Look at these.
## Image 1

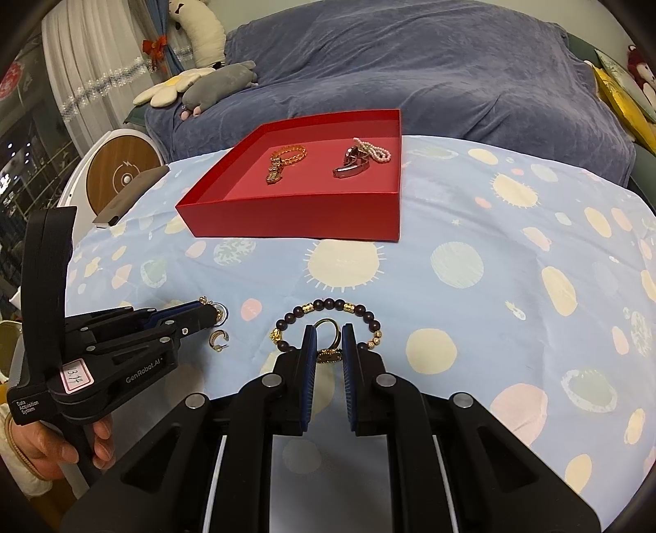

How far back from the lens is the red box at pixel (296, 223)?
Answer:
about 22.4 centimetres
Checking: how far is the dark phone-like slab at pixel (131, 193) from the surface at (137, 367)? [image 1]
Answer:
about 54.8 centimetres
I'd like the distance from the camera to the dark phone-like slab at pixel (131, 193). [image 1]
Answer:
about 43.9 centimetres
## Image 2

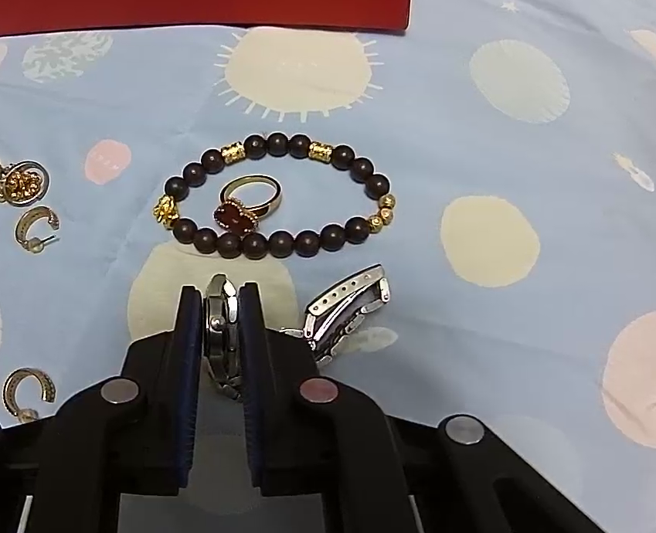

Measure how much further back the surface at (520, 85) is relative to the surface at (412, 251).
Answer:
about 3.0 centimetres
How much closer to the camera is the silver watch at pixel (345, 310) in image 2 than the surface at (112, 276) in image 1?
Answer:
14.1 centimetres
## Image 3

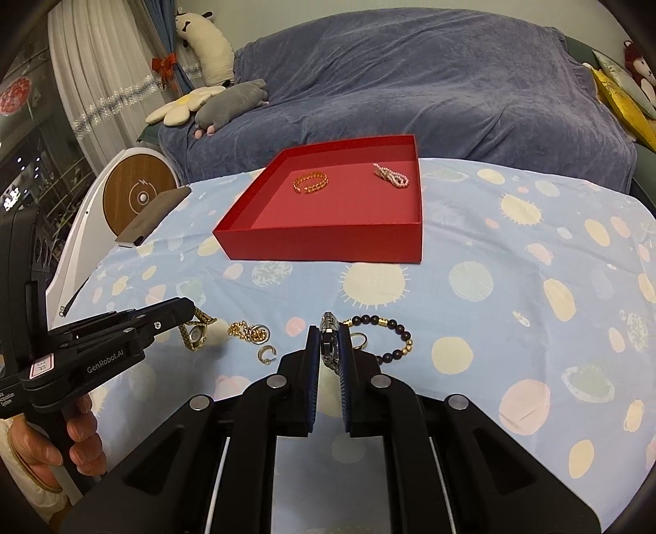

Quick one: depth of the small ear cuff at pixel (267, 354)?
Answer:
about 21.1 centimetres
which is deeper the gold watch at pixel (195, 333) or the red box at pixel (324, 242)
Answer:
the red box
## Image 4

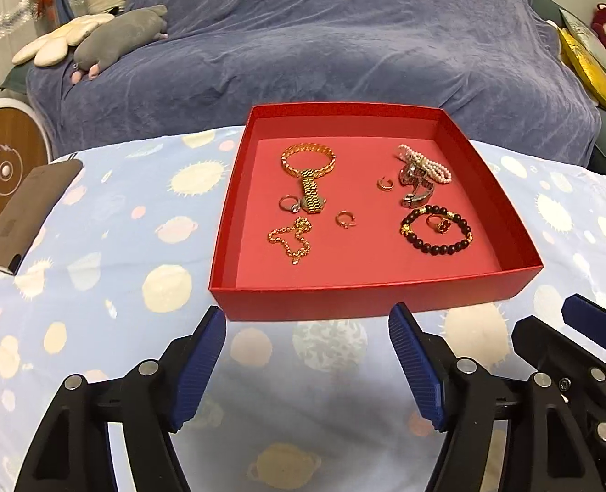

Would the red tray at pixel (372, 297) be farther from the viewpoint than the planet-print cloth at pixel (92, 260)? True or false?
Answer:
false
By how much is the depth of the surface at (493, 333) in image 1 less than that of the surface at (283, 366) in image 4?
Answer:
3.6 centimetres
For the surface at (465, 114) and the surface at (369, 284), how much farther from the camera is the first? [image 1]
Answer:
about 39.1 centimetres
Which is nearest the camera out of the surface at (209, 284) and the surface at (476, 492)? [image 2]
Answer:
the surface at (476, 492)
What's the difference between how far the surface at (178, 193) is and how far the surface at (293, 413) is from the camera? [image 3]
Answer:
about 47.0 centimetres
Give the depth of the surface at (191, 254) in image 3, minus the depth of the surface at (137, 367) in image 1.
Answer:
25.7 centimetres
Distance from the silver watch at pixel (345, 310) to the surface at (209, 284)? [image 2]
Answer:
about 4.2 centimetres
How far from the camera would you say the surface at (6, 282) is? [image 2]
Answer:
about 13.9 centimetres
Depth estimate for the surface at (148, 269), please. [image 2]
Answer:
about 14.3 centimetres
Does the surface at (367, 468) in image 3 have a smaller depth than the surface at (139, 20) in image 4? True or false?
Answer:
true
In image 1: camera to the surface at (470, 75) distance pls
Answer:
about 65.3 centimetres
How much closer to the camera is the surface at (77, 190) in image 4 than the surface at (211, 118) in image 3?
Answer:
70.2 centimetres
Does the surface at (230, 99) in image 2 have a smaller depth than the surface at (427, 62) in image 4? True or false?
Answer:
true
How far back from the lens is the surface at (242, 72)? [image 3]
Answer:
about 121.2 centimetres
